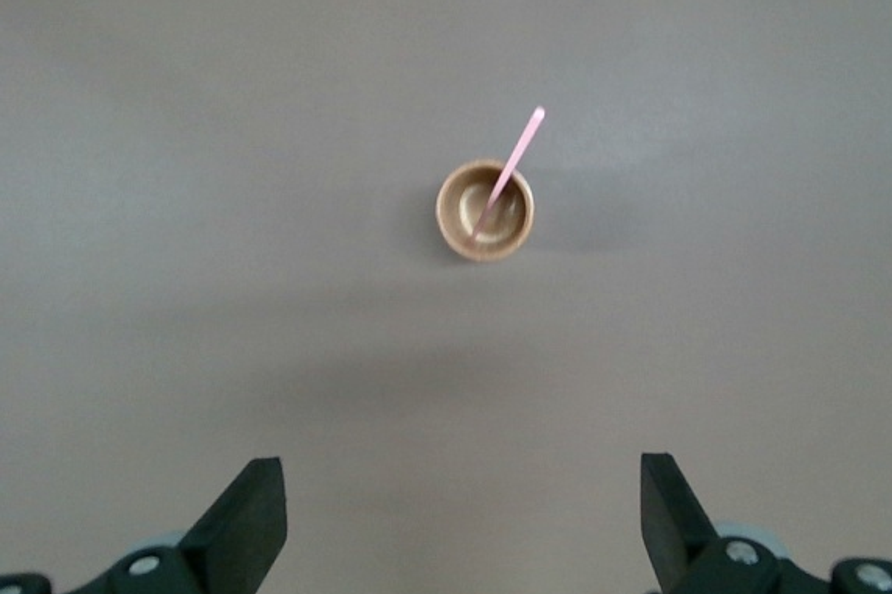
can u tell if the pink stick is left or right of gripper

right

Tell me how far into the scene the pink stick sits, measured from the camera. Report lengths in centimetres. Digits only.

55.9

